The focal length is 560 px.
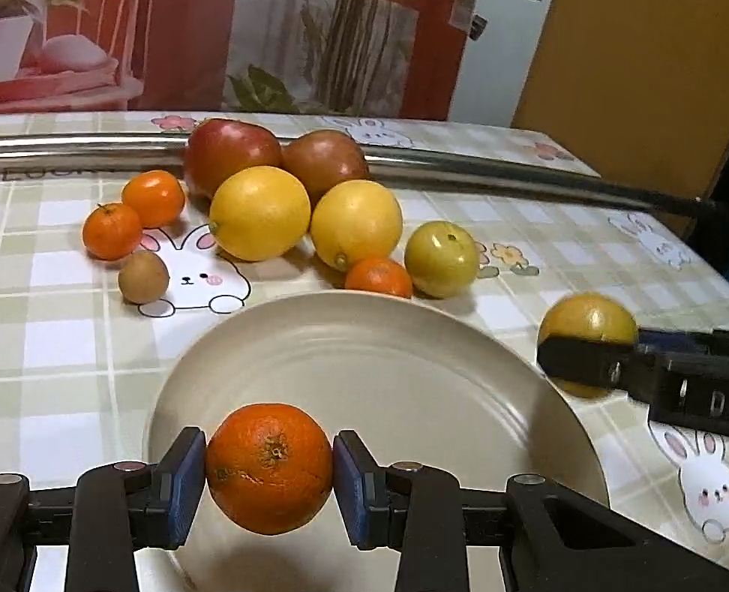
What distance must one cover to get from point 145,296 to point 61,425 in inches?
3.41

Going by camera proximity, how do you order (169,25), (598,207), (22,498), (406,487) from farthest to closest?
(169,25) → (598,207) → (406,487) → (22,498)

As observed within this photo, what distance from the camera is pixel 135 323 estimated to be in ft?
0.88

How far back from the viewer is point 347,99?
0.81m

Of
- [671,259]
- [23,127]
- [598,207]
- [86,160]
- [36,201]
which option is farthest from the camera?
[598,207]

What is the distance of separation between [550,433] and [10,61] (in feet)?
2.25

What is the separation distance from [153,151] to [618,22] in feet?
2.08

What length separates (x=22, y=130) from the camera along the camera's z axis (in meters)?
0.41

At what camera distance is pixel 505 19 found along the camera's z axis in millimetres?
1107

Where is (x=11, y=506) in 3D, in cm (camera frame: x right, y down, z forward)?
(-5.6, 3.5, 7.4)

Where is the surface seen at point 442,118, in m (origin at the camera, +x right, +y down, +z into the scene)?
(0.138, -0.294, 0.907)

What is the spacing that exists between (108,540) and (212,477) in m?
0.07

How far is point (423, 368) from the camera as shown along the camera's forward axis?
287 mm

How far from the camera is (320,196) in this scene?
364 millimetres

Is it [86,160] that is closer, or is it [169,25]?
[86,160]

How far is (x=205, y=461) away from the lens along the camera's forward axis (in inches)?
5.27

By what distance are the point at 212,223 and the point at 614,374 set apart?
0.736ft

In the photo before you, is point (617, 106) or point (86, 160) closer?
point (86, 160)

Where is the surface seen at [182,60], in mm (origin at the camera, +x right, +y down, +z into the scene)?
(-229, -313, 665)

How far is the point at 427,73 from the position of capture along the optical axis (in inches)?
33.13

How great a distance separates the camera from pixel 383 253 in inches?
13.08

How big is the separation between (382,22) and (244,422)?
29.61 inches
